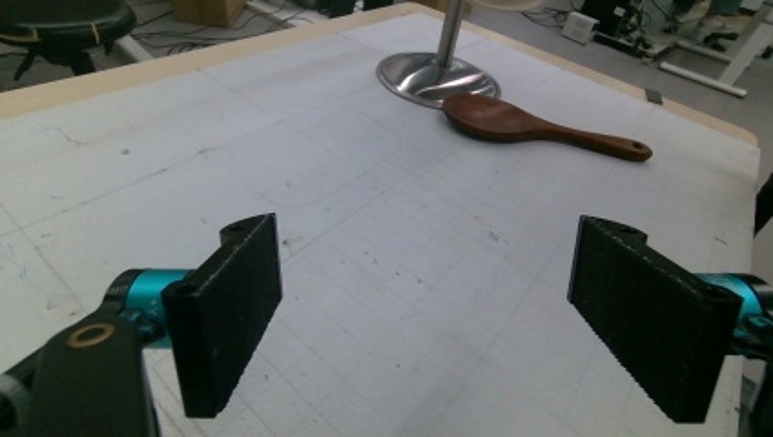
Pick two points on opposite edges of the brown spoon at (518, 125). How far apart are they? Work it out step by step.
True size ≈ 20.9 cm
Edge pixels: (444, 107), (647, 158)
Apparent size = √((647 - 444)² + (158 - 107)²) = 209 px
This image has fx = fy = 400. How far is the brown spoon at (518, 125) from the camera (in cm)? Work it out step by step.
Distance = focal length · true size / apparent size = 400 · 20.9 / 209 = 40.0 cm
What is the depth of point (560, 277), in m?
0.27
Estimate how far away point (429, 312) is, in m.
0.23
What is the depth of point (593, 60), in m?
2.60
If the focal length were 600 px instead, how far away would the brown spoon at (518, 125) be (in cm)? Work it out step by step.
Distance = focal length · true size / apparent size = 600 · 20.9 / 209 = 60.0 cm
